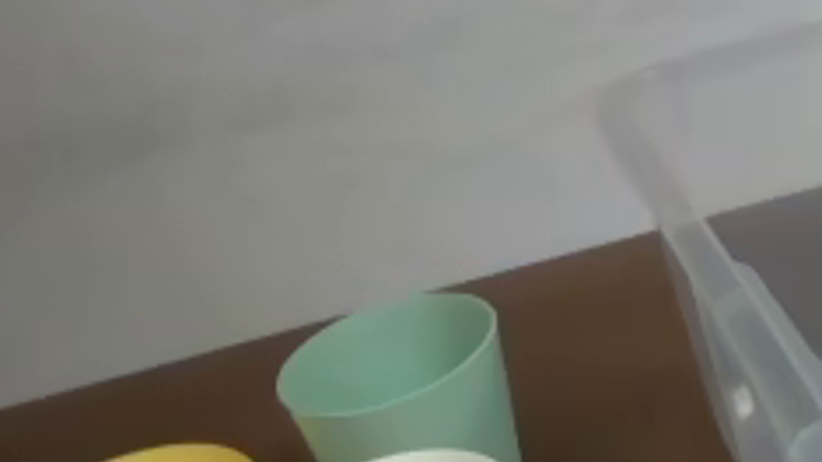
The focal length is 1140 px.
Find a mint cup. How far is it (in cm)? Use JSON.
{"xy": [393, 414], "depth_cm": 34.1}
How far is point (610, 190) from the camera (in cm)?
61.1
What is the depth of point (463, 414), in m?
0.351
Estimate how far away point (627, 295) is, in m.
0.565
